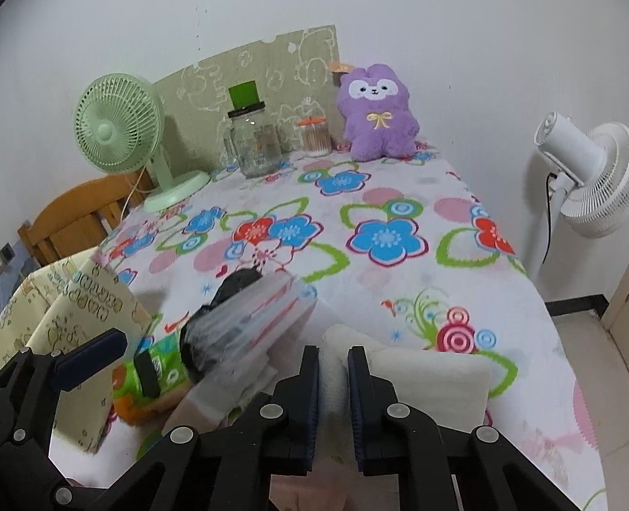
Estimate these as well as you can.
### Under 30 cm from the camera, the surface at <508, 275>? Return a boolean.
True

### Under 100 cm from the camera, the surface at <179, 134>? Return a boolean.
True

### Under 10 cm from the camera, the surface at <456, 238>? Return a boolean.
False

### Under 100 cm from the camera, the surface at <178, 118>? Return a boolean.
True

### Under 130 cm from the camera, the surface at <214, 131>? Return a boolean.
True

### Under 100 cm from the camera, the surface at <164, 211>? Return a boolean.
True

